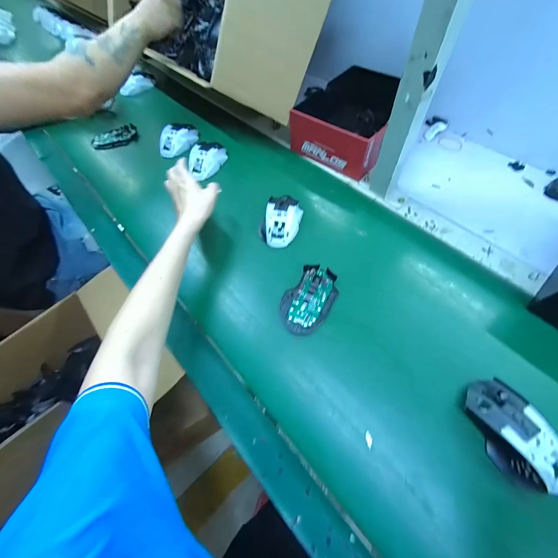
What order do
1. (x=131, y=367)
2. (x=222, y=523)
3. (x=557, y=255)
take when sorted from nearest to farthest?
(x=131, y=367)
(x=557, y=255)
(x=222, y=523)

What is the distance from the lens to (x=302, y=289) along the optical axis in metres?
0.403

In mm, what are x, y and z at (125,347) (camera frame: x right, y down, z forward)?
(-160, 72, 265)

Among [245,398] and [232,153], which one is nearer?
[245,398]

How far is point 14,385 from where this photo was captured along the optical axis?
0.654m

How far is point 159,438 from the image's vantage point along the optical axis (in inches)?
26.08

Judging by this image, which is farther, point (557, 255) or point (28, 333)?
point (28, 333)

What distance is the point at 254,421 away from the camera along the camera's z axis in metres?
0.330

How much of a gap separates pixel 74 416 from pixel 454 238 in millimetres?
555

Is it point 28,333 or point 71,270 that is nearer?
point 28,333

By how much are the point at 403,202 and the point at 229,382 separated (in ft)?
1.459

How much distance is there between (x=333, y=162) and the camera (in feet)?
1.743

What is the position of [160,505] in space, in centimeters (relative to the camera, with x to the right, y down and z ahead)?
(-9.6, 18.5, 20.7)

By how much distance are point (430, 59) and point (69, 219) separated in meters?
0.886

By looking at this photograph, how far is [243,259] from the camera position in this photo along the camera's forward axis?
48.5 centimetres

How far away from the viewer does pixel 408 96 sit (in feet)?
1.143

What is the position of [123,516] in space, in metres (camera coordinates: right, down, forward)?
(-0.107, 0.165, 0.175)

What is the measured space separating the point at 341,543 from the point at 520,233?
20.99 inches

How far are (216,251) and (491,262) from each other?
468 mm

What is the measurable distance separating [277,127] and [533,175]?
0.555 m

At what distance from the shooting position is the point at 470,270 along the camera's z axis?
0.413m

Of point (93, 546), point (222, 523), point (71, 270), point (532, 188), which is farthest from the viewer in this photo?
point (222, 523)

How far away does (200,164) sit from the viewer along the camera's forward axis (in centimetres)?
54.8
